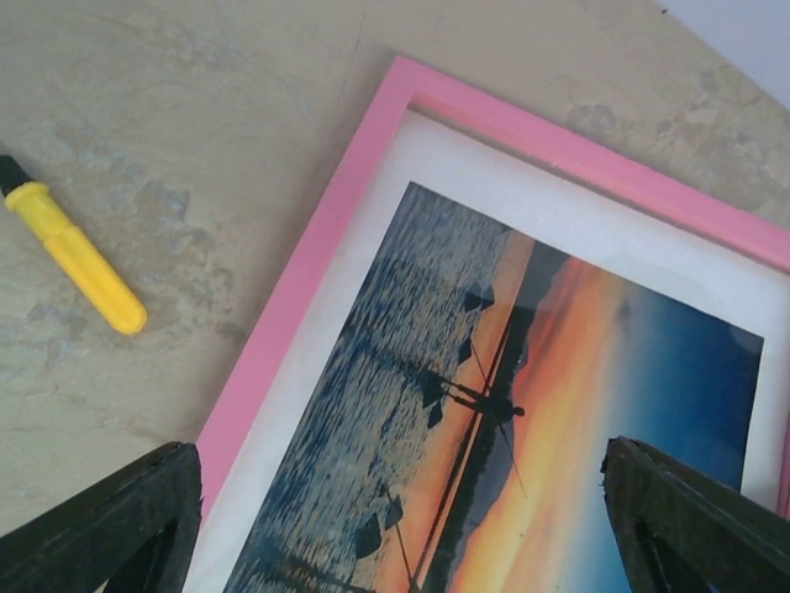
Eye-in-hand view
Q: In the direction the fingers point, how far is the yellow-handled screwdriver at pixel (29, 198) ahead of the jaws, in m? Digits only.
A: 0.144
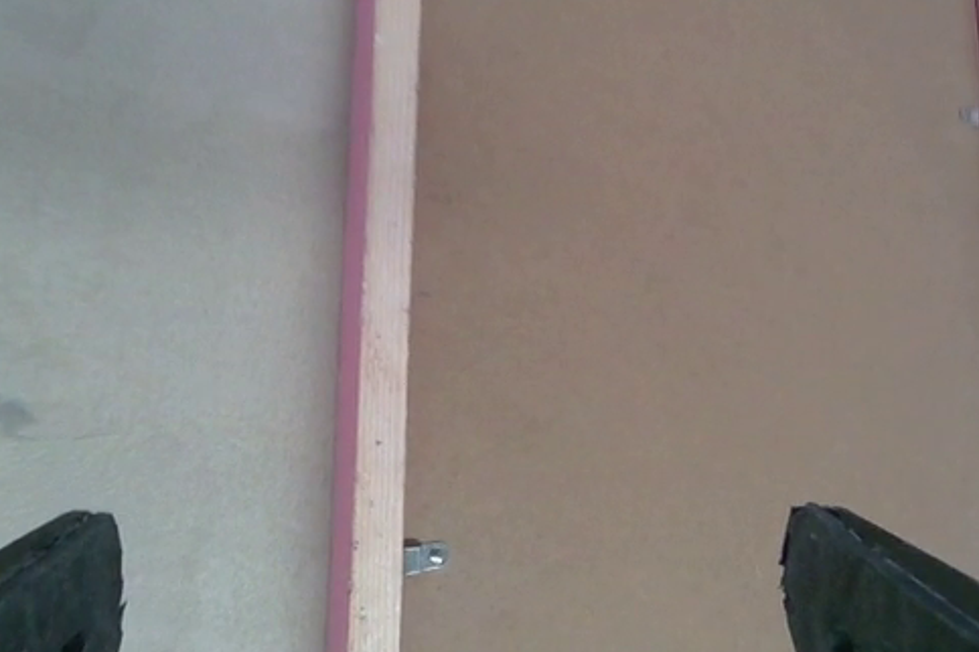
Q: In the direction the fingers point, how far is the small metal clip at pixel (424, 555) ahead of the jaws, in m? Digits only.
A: 0.103
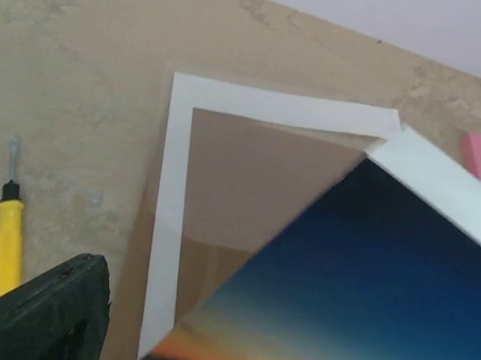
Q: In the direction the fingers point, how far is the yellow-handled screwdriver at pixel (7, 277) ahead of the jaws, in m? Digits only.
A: 0.162
